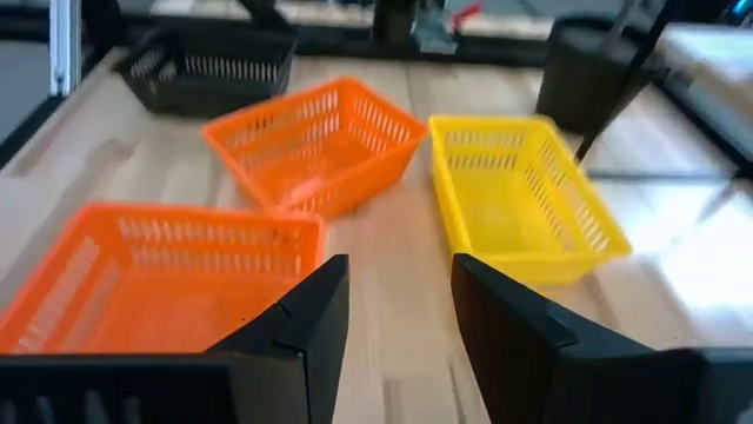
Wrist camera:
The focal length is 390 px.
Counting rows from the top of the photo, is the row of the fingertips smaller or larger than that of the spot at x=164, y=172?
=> larger
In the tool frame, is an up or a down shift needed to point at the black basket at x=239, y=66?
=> up
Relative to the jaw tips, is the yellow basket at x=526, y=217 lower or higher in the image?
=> higher
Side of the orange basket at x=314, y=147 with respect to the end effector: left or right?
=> left
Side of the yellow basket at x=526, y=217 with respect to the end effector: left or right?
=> right
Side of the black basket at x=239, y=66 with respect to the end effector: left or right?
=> left
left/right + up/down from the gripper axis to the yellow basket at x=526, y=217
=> right: 0.123 m and down: 0.068 m
